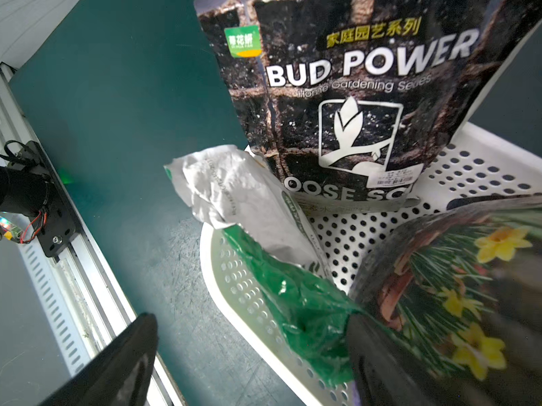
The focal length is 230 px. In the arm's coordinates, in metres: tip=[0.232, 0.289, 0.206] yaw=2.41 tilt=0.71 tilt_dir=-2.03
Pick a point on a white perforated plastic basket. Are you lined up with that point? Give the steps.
White perforated plastic basket: at (481, 165)
Where the gripper would land if lowered straight down: (283, 278)
Offset right in the image ~ 0.177 m
Offset up in the image ~ 0.099 m
Image right, in the arm's axes = (cos(yaw), sin(yaw)) = (cos(2.41), sin(2.41)) = (-0.744, 0.668)
Image up, in the arm's axes = (-sin(yaw), cos(yaw)) = (-0.668, -0.744)
Move = offset right * image right + offset up * image up = 0.177 * (-0.744, 0.668) + 0.099 * (-0.668, -0.744) = (-0.198, 0.045) m
Goal = tip + move = (0.232, 0.289) + (-0.198, 0.045) = (0.034, 0.334) m
Distance to move = sqrt((-0.198)**2 + 0.045**2) = 0.203 m
Lined up (within 0.02 m)? 0.203 >= 0.02, so no
